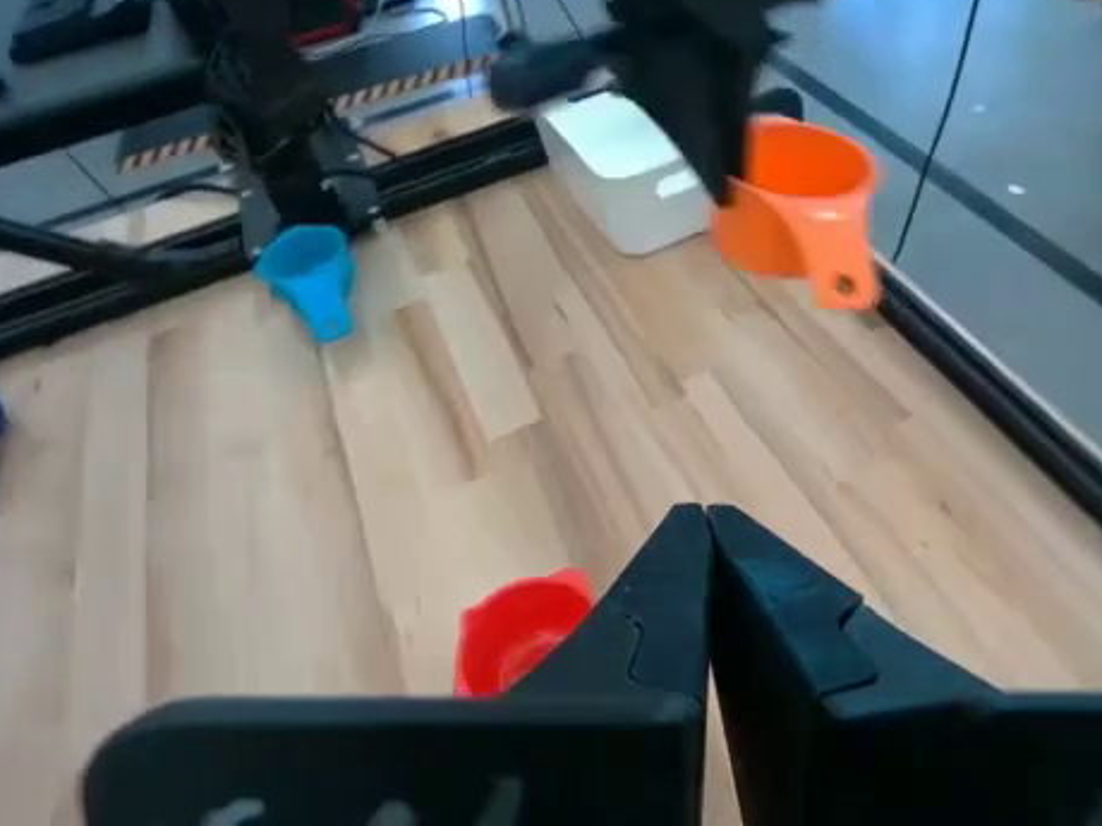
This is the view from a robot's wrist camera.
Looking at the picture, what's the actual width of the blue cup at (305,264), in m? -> ~0.064 m
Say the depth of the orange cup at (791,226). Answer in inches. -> ~14.0 in
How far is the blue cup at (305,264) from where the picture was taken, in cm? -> ~66.8 cm
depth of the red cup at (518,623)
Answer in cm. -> ~40.5 cm
